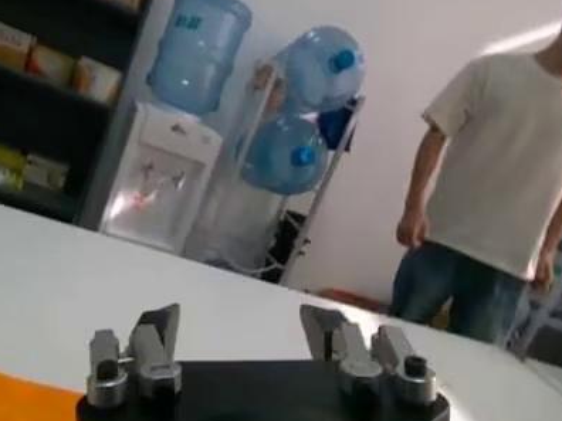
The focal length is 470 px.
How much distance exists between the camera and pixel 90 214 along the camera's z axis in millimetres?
1557

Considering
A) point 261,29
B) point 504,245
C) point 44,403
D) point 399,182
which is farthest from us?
point 399,182

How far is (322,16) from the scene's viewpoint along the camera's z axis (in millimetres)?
1882

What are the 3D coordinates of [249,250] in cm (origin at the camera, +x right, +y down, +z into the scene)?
(-14.9, 17.6, 207.7)

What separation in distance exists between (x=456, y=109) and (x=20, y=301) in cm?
107.3

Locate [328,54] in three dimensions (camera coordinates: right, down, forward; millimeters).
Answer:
(145, -494, 1499)

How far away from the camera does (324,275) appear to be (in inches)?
90.58

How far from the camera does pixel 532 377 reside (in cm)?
78.4

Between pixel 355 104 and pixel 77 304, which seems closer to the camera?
pixel 77 304

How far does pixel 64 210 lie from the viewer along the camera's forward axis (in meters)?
1.518

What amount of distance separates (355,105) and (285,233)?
61.6 cm

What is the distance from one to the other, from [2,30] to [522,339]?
8.813 feet

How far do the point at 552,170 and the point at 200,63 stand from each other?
1.027 metres

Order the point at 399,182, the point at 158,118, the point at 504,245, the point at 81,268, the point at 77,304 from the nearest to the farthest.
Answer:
the point at 77,304 → the point at 81,268 → the point at 504,245 → the point at 158,118 → the point at 399,182

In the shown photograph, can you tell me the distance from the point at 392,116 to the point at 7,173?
1584 mm

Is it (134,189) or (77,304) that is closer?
(77,304)

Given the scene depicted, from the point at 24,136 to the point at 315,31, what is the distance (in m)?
1.115

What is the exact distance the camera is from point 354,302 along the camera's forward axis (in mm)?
2348

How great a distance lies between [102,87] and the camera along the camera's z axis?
146.8 cm

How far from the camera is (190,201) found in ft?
5.193

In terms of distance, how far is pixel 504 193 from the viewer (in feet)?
3.813

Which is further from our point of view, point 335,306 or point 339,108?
point 339,108

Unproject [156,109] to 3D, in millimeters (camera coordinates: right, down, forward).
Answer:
(-408, -329, 1481)
